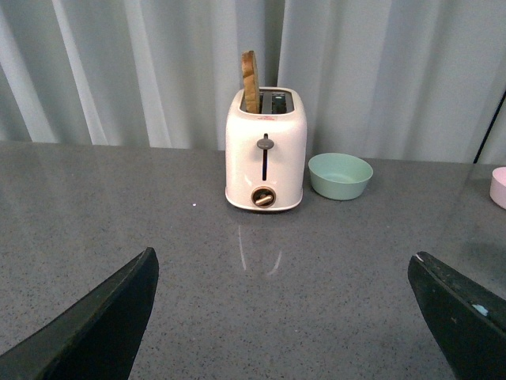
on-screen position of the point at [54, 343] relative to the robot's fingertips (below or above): below
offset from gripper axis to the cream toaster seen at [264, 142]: right: 0.8 cm and down: 8.8 cm
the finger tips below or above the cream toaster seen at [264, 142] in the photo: below
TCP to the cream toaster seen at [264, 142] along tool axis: 34.1 cm
